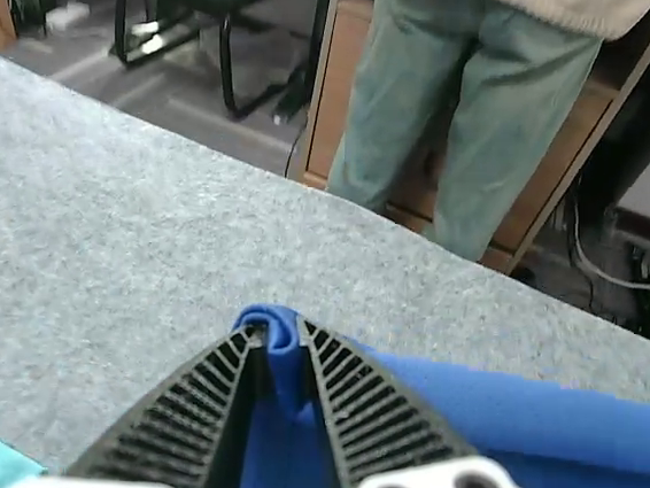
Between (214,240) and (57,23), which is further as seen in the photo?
(57,23)

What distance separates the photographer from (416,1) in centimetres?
69.5

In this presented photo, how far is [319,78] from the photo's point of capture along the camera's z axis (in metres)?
1.002

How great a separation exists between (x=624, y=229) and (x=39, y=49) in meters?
1.911

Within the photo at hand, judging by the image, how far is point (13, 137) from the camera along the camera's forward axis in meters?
0.345

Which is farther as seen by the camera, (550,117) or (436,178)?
(436,178)

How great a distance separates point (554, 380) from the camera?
0.983 feet

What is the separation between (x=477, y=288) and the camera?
333 mm

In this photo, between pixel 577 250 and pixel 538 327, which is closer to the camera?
pixel 538 327

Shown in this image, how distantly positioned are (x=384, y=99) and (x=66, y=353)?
2.106 feet

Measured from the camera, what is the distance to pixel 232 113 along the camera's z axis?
66.46 inches

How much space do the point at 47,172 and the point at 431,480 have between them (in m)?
0.328

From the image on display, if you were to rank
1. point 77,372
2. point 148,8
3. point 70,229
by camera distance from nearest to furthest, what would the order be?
1. point 77,372
2. point 70,229
3. point 148,8

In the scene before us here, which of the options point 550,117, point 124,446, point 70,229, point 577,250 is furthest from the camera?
point 577,250

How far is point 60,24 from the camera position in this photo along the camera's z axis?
6.187 feet

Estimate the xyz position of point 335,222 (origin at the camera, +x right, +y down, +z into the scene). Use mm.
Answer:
(7, -15, 348)

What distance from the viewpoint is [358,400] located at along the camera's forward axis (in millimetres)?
98

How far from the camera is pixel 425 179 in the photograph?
98.4 cm

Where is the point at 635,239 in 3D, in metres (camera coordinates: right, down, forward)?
(0.855, -0.013, 1.472)

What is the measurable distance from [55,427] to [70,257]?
9.8cm

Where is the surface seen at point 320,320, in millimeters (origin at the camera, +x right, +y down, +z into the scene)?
(-2, 43, 294)

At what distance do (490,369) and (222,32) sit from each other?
1484 millimetres

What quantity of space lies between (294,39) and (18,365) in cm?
198.9
